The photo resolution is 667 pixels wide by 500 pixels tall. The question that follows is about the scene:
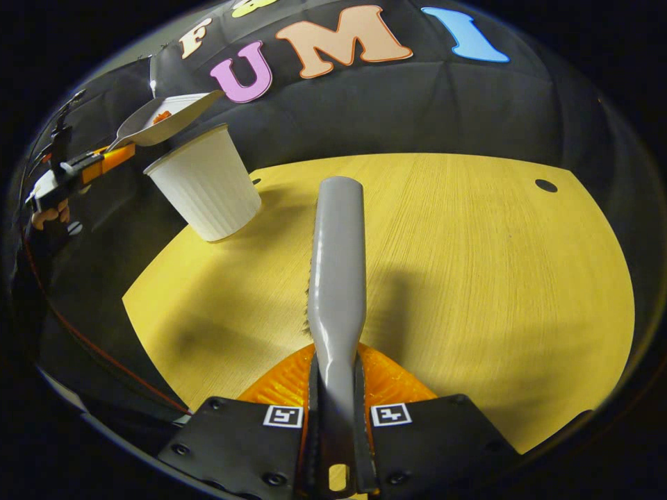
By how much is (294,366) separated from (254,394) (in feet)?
0.096

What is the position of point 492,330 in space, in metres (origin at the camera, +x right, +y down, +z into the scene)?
(0.136, 0.072, 0.147)

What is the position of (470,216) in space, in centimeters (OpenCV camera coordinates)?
(17.9, -5.5, 26.0)

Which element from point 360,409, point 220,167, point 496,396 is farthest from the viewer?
point 220,167

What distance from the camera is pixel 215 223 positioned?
356mm

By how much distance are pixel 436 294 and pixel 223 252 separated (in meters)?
0.330

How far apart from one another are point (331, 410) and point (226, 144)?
40.9 centimetres

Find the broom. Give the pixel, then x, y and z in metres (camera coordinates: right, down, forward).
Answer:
(337, 257), at (0.002, 0.005, 0.124)

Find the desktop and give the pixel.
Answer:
(482, 278)

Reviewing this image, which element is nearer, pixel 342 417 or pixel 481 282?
pixel 342 417

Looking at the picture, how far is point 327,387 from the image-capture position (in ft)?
0.288

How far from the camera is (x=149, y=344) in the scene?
241 mm

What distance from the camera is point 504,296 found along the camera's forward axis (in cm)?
16.5

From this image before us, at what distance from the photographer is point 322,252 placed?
0.125 meters

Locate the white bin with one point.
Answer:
(206, 184)

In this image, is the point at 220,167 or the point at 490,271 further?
the point at 220,167

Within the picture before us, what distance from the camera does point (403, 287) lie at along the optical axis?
21.0 cm

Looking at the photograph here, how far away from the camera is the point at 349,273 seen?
120 mm

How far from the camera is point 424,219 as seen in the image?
278mm

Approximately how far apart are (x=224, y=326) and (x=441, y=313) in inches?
9.24
